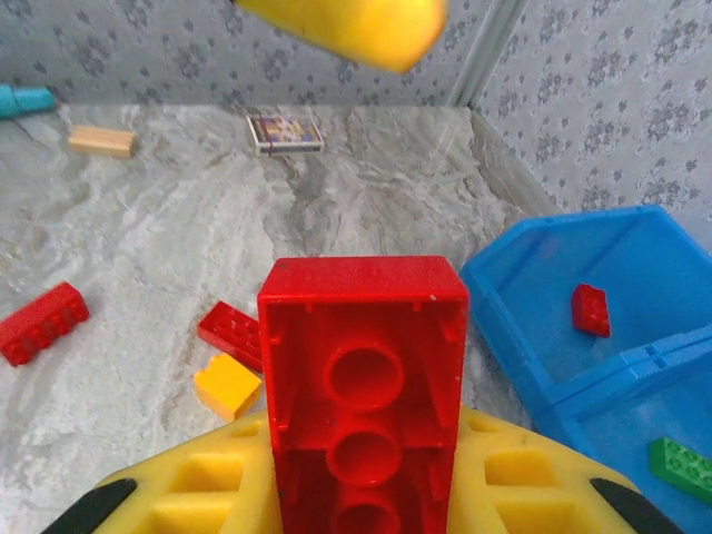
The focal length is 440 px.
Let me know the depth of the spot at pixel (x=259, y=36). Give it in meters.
Around 0.591 m.
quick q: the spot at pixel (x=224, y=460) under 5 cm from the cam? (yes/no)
No.
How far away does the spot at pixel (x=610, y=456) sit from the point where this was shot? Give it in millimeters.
Around 395 mm.
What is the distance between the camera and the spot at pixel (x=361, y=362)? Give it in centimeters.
Around 7.0 cm.
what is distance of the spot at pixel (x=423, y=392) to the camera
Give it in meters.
Around 0.073 m.
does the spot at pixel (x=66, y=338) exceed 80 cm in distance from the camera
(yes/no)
No.
